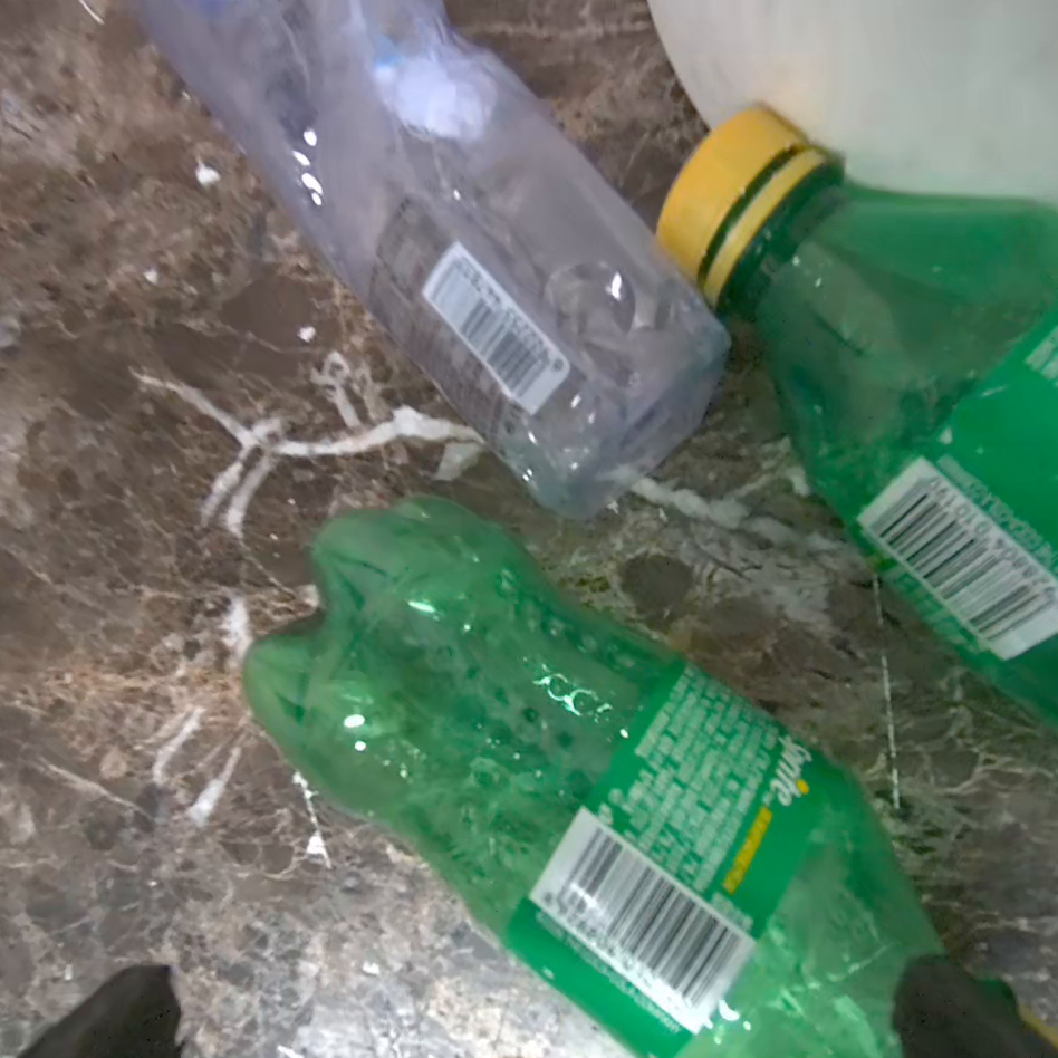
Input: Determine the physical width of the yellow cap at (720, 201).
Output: 1.8 centimetres
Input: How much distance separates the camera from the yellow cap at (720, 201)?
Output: It's about 13.5 centimetres away.
